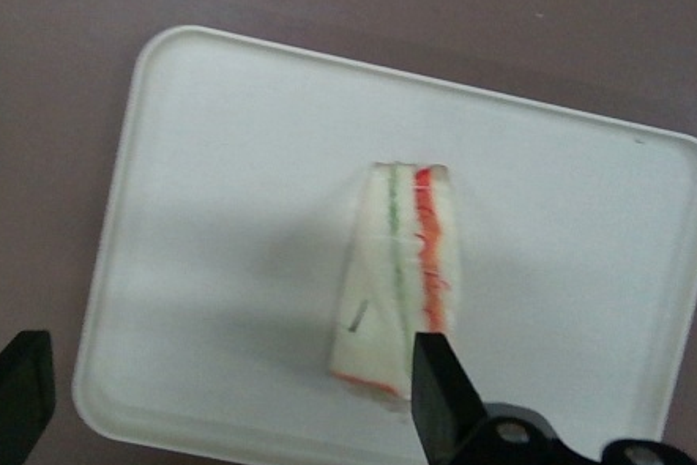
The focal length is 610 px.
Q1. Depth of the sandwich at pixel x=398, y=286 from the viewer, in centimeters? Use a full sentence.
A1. The sandwich at pixel x=398, y=286 appears at a camera distance of 35.9 cm.

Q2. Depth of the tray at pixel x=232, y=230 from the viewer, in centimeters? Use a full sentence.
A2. The tray at pixel x=232, y=230 appears at a camera distance of 38.9 cm.

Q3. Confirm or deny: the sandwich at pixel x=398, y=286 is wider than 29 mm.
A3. yes

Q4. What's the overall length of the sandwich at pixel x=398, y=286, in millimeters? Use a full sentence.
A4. Measured along its longest side, the sandwich at pixel x=398, y=286 is about 137 mm.

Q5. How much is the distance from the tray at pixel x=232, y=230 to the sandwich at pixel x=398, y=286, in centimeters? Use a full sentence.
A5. distance from the tray at pixel x=232, y=230 to the sandwich at pixel x=398, y=286 is roughly 10.8 cm

